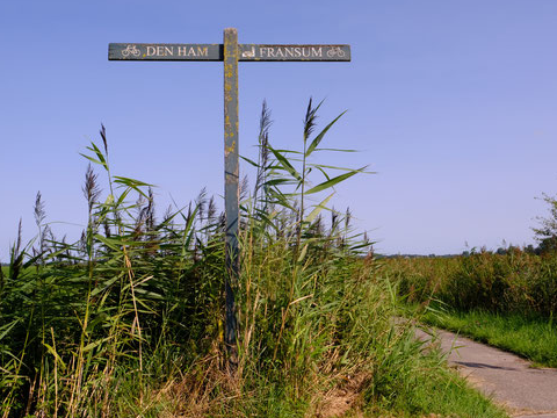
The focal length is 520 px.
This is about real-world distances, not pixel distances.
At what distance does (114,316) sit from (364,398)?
2.11 meters

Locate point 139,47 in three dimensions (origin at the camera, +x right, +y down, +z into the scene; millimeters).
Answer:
(-1220, -1423, 4521)

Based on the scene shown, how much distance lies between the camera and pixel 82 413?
3432mm

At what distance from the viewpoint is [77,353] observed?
3.51 metres

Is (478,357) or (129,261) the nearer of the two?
(129,261)

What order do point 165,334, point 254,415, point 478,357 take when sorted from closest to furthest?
1. point 254,415
2. point 165,334
3. point 478,357

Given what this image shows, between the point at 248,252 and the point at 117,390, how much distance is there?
134 centimetres

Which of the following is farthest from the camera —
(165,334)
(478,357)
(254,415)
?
(478,357)

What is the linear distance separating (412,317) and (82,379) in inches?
117

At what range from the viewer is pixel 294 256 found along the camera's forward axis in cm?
402

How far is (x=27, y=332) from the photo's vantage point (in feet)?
12.1

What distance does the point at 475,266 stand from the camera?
401 inches

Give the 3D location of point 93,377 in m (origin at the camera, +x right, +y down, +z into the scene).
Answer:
(-1.32, 1.21, 3.67)

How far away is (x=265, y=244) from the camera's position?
14.1 ft

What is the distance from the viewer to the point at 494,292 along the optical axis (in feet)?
31.2

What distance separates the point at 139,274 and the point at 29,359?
3.29 feet

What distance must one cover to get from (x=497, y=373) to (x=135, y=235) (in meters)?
4.43

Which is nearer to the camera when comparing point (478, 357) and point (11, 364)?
point (11, 364)

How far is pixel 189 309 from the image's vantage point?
4432 mm

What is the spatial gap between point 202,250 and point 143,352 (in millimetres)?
957

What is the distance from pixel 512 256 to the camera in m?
9.56

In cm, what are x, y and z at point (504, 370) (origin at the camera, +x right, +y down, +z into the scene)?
(263, 189, 608)

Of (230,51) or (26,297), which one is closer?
(26,297)
